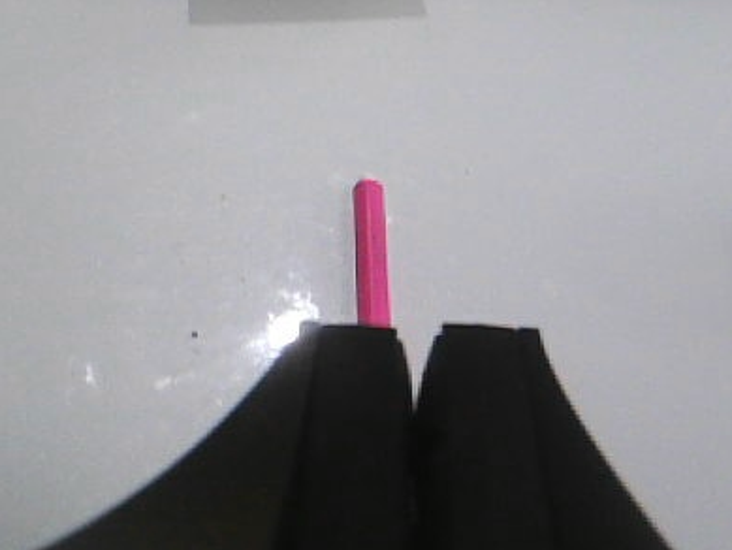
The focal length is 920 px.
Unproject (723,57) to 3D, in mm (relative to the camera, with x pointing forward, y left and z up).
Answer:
(548, -220, 133)

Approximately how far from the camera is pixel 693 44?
555 millimetres

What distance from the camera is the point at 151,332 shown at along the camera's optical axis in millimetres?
440

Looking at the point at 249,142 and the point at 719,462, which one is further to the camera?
the point at 249,142

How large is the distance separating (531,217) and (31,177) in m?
0.263

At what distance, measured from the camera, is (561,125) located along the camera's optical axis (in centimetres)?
51.6

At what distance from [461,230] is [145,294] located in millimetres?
159

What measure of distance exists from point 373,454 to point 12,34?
1.762ft

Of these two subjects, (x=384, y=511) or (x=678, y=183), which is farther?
(x=678, y=183)

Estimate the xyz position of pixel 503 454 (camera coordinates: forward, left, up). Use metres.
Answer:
(0.091, -0.013, -0.017)

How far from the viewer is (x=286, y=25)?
565 mm

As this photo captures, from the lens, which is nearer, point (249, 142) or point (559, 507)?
point (559, 507)

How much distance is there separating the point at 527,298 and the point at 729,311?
0.098 meters

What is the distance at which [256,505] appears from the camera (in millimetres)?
81

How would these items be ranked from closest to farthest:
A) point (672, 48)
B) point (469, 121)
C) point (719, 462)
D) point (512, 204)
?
point (719, 462) → point (512, 204) → point (469, 121) → point (672, 48)

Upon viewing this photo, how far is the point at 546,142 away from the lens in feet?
1.667

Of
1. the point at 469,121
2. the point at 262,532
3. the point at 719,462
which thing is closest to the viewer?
the point at 262,532

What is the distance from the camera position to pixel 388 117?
0.520 meters

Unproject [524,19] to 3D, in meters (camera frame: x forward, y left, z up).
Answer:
(0.569, -0.100, 0.161)

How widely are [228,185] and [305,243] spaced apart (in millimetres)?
57

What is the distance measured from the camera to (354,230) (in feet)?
1.552

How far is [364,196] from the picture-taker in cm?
46.6

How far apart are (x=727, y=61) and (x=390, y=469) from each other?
528 mm
